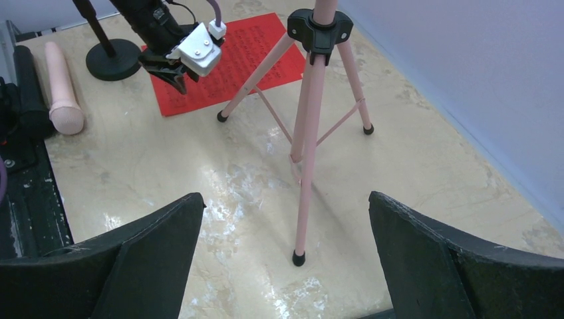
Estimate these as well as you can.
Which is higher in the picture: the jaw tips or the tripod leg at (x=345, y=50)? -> the tripod leg at (x=345, y=50)
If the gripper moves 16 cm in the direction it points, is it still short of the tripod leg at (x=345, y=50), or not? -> yep
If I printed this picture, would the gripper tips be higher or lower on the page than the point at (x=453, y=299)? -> higher
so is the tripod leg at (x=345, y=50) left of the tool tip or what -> nope
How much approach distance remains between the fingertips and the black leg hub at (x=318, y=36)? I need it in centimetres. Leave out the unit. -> 17.6
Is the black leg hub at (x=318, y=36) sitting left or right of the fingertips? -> right
